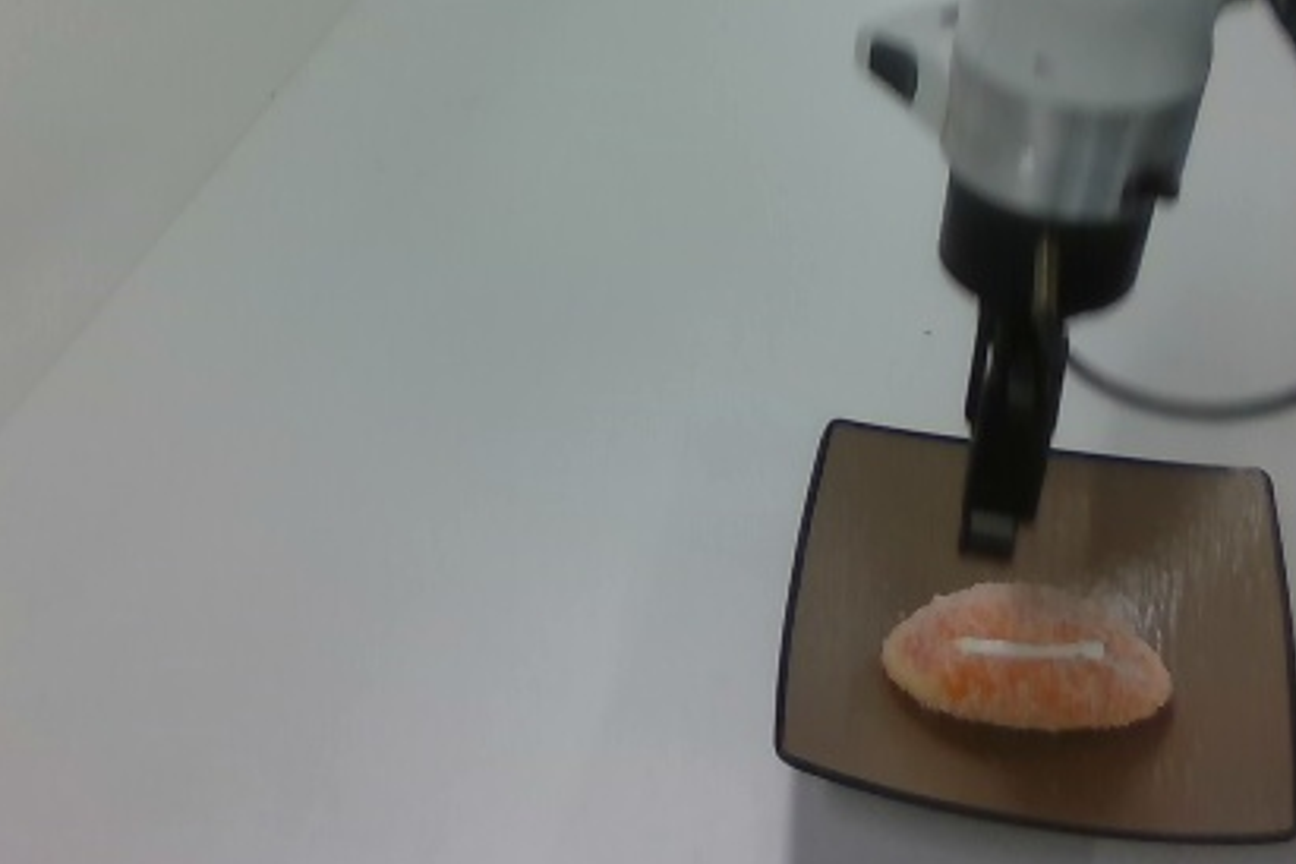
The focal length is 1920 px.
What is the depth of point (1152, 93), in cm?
64.2
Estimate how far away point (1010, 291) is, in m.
0.704
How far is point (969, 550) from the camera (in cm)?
75.6
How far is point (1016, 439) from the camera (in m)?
0.700
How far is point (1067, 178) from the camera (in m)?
0.660
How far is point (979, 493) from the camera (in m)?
0.715
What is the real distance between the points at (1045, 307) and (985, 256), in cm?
2.9
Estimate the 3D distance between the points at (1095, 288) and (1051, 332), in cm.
2.4
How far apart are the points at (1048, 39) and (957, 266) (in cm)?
11.4
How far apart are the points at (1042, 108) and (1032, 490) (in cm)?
15.2
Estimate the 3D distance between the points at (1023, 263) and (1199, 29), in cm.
10.6
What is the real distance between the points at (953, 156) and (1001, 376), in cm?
9.0
